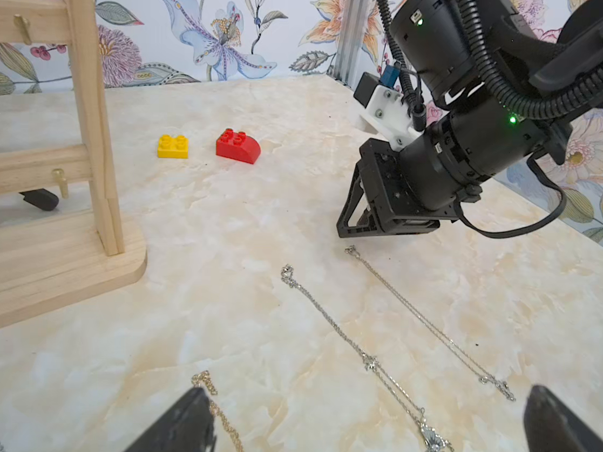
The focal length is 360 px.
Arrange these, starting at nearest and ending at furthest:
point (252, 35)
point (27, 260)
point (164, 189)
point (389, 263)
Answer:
point (27, 260) < point (389, 263) < point (164, 189) < point (252, 35)

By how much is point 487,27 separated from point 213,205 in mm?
305

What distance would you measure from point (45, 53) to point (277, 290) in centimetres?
46.7

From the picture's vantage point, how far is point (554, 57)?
162 millimetres

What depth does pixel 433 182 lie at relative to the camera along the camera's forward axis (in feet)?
0.824

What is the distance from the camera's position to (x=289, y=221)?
0.402 metres

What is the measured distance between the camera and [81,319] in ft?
0.970

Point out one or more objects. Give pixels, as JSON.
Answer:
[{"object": "gold chain", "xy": [238, 447]}]

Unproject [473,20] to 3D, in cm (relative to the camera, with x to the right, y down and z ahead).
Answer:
(9.9, -11.2, 18.9)

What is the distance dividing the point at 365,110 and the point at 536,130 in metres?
0.154

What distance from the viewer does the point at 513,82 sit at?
0.189 m

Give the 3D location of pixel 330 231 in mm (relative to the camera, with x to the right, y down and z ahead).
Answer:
(34, 5, 399)

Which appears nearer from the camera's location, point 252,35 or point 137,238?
point 137,238

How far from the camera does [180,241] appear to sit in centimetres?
36.2

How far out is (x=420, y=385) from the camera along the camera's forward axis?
0.278 meters

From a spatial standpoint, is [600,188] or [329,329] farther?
[600,188]

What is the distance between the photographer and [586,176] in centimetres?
50.3

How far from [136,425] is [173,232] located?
16.5 cm
